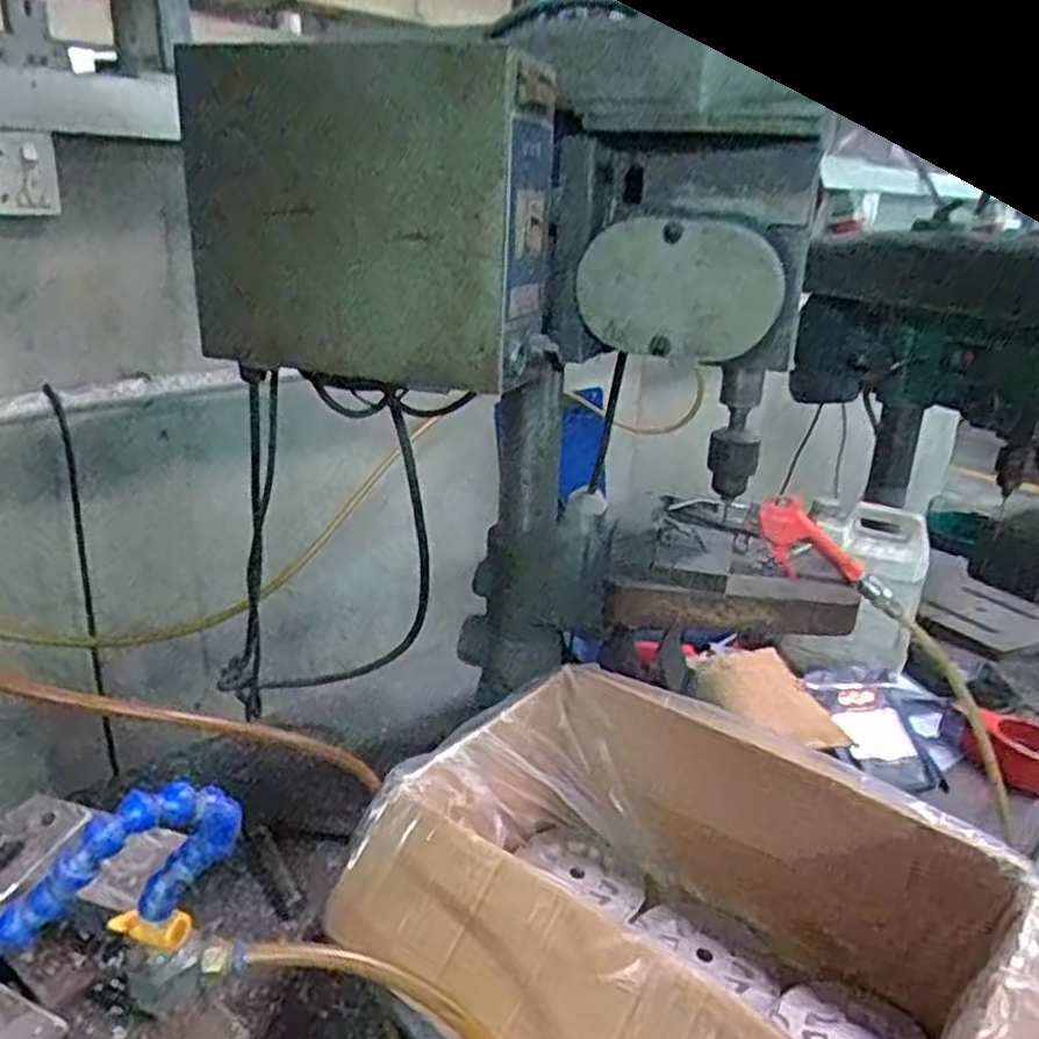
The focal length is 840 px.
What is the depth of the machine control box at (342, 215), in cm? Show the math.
Opposite edges: (188, 213), (551, 213)
Real size ≈ 31.9 cm
Size in pixels = 551 − 188 = 363 px
Distance = focal length × real size / size in pixels = 840 × 31.9 / 363 = 73.8 cm
